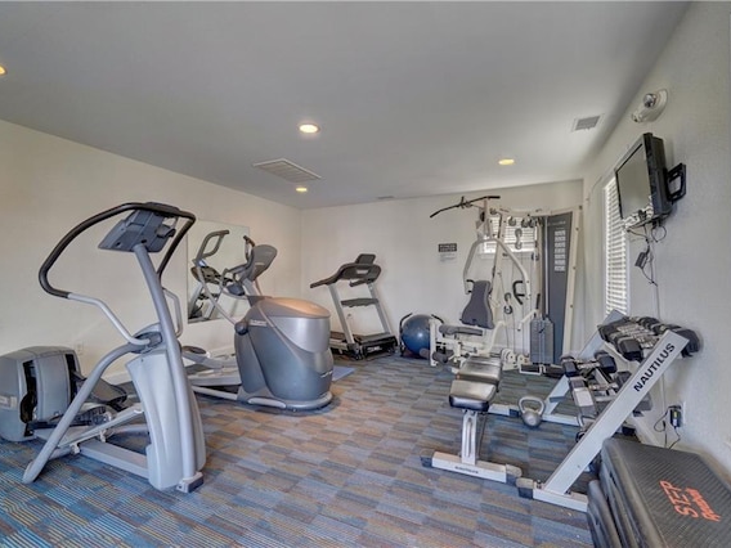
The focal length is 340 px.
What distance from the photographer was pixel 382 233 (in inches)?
239

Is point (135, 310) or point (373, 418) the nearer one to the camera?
point (373, 418)

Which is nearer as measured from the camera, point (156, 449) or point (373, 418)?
point (156, 449)

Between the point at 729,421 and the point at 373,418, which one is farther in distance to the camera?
the point at 373,418

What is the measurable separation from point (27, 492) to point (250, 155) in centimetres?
307

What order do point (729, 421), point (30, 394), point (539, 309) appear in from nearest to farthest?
point (729, 421) → point (30, 394) → point (539, 309)

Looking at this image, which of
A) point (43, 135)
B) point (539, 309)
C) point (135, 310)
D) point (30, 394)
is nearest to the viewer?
point (30, 394)

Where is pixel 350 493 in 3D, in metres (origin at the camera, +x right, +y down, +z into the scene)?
(-0.09, 1.21, 1.90)

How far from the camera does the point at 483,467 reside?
6.81ft

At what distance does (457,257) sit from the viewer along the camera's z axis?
5.50m

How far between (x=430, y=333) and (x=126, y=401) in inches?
137

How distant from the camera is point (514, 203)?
5186 millimetres

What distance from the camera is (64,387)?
7.70 feet

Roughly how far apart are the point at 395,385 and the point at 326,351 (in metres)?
1.10

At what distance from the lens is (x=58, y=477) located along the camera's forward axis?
1940 millimetres

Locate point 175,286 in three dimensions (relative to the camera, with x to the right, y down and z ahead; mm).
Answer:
(-2373, 152, 4169)

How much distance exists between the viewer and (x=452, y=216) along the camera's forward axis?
5560 millimetres

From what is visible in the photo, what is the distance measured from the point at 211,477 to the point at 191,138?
2785 mm

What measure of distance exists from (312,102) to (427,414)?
8.80 feet

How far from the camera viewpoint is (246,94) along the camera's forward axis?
2.36 metres

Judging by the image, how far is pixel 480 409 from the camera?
2.01m

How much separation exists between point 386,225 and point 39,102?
180 inches

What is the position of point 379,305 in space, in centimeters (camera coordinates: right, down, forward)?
(20, 51, 555)
